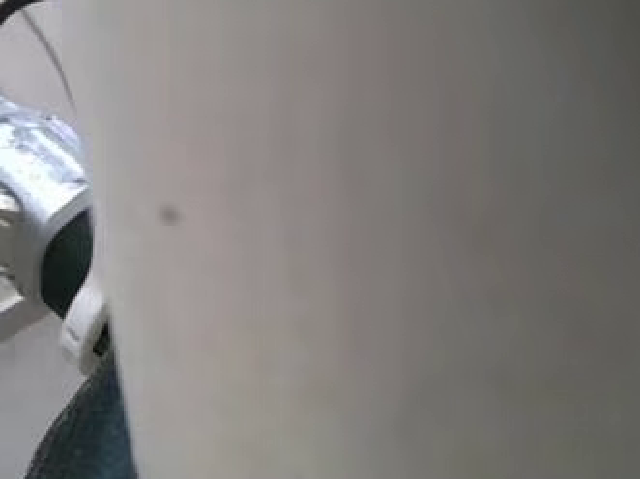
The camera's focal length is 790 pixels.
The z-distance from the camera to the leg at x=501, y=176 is 45 mm.
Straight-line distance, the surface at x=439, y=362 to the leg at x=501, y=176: 13 mm.
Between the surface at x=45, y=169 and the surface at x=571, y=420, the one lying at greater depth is the surface at x=45, y=169.
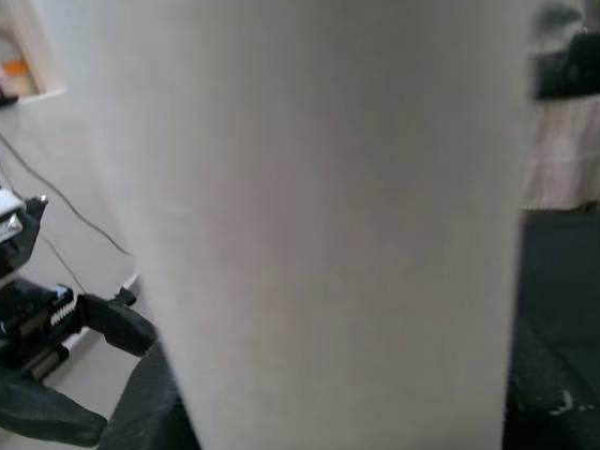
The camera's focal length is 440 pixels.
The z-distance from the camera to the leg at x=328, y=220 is 50 mm.
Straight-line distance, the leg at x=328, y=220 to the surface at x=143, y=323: 258 mm.
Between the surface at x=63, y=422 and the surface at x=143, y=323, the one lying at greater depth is the surface at x=143, y=323.
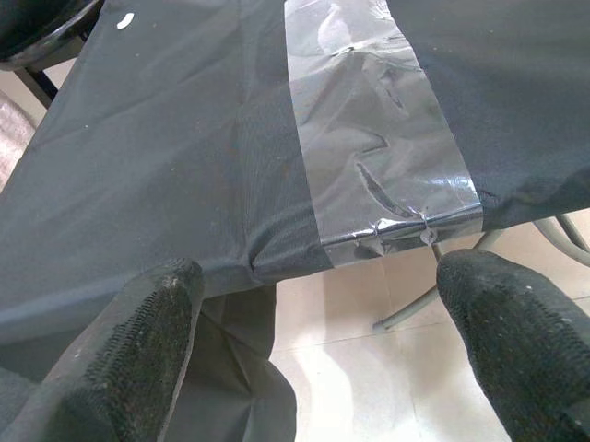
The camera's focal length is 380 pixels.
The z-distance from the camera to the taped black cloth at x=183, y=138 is 264 mm.
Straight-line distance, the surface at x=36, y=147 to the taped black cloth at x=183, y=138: 185 mm.
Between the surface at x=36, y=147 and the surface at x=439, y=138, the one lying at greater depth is the surface at x=36, y=147.
